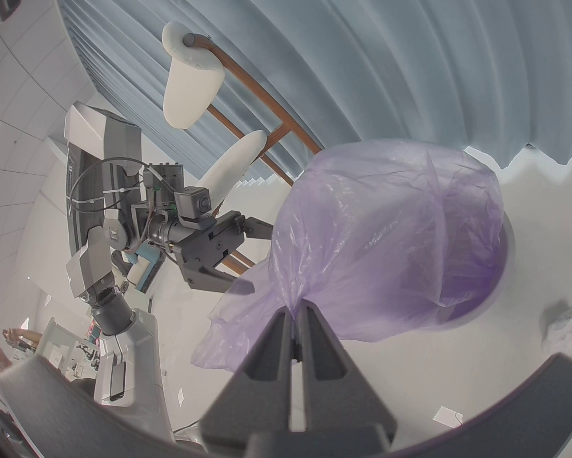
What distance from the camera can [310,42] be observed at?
0.33m

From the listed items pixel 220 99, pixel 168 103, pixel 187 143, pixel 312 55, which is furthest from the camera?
pixel 187 143

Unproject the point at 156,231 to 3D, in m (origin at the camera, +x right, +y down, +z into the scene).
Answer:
(-0.180, 0.007, 0.233)

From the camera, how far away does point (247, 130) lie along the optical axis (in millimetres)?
868

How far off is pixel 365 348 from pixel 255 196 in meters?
1.23

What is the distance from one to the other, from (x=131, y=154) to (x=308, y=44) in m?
0.46

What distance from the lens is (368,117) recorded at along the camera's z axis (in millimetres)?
464

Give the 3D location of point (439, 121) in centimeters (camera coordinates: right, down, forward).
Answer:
(38.6, -26.5, 33.5)

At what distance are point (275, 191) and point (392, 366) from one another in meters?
1.09

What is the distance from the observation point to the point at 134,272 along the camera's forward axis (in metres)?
2.82

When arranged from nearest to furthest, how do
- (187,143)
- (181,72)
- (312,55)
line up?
1. (312,55)
2. (181,72)
3. (187,143)

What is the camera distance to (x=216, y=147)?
1.39 m

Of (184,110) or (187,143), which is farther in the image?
(187,143)

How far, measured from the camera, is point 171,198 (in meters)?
0.23

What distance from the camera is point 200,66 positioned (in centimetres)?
27.4

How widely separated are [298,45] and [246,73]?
0.15 meters

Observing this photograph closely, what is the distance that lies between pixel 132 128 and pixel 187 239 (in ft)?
0.64

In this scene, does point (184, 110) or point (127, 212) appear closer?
point (127, 212)

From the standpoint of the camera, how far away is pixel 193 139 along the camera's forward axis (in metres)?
1.50

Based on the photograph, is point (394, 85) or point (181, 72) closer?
point (394, 85)

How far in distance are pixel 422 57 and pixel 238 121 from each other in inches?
32.58

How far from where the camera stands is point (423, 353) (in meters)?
0.30

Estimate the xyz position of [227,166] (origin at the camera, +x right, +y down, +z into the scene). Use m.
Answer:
(-0.129, -0.134, 0.386)
